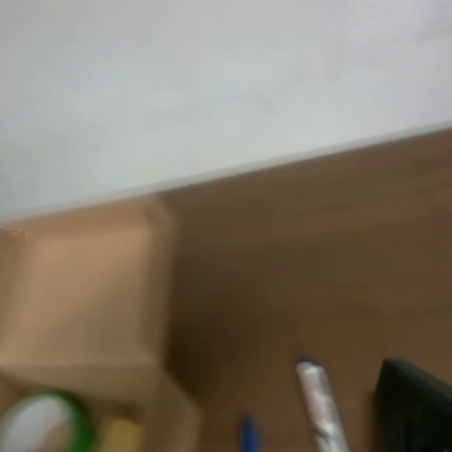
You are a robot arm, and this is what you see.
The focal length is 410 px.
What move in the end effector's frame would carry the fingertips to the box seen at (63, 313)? left by 11.7 centimetres / down by 16.9 centimetres / forward by 24.9 centimetres
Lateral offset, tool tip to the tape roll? left by 14.5 centimetres
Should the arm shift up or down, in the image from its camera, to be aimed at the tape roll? down
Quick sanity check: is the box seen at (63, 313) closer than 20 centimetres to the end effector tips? no
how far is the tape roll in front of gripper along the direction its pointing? roughly 22.4 centimetres
